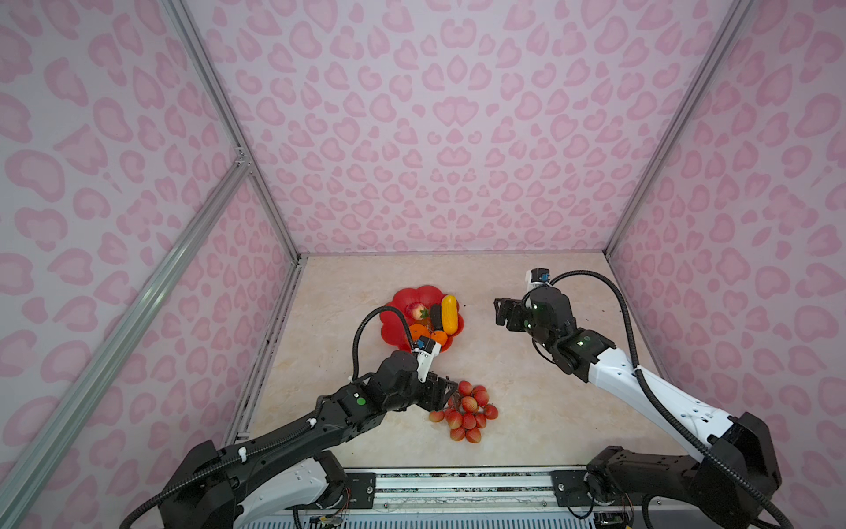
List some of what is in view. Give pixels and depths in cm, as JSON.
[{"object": "left aluminium frame post", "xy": [243, 151], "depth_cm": 92.2}]
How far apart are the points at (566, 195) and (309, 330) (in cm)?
94.3
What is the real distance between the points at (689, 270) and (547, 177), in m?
0.476
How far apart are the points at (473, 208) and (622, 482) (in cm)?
83.4
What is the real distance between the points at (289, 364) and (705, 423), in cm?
94.0
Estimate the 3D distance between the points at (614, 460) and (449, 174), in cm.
84.0
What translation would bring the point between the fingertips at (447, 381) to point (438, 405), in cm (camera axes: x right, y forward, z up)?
-2.2, -9.1, -2.3
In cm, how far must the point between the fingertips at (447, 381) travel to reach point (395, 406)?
17.5
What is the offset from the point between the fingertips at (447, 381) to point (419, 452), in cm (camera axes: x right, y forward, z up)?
-6.7, 2.0, -17.9
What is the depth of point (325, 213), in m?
1.132
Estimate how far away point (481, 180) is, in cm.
104.5
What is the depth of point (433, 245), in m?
1.248
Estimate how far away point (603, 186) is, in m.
1.064
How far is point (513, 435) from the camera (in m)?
0.828
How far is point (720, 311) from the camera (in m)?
0.805
